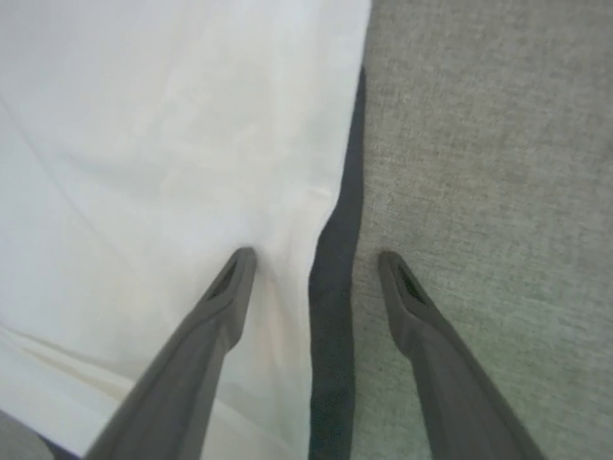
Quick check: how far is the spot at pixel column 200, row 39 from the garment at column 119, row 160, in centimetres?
The distance is about 5.5 cm.
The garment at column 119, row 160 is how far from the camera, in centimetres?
Around 12.2 cm.
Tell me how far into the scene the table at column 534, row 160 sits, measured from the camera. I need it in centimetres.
Close to 8.8 cm.
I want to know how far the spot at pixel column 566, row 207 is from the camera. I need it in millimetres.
That's 87 mm.
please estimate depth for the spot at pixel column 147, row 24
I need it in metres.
Close to 0.120 m.
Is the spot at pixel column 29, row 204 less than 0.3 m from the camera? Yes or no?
Yes.
